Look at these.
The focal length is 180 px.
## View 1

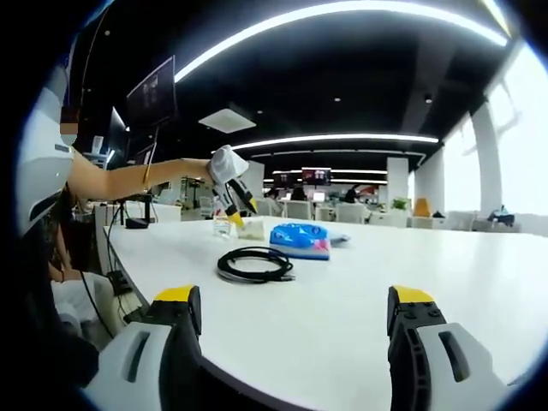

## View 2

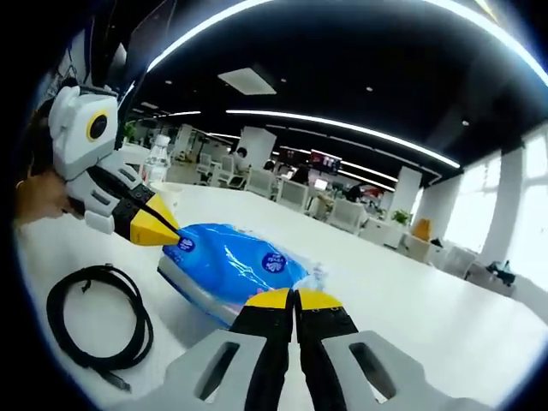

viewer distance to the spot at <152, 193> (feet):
0.5
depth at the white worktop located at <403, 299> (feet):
1.1
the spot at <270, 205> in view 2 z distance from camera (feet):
3.2
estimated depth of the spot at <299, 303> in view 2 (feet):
0.3
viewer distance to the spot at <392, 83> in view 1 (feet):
6.5
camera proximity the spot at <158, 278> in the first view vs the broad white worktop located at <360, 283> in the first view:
spot at <158, 278> in the first view
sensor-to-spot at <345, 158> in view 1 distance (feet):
16.3
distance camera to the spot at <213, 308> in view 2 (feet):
0.4
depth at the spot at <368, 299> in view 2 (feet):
1.0
